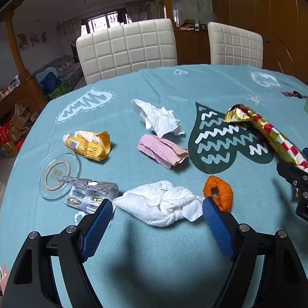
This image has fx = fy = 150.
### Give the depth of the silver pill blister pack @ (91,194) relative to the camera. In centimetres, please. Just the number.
16.0

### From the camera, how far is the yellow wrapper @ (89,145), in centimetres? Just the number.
19.5

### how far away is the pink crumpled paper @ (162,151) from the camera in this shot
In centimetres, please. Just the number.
16.6

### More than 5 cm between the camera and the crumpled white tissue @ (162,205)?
yes

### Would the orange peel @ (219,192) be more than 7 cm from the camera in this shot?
yes

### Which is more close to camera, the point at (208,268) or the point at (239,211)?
point at (208,268)

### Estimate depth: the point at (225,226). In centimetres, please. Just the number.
7.1

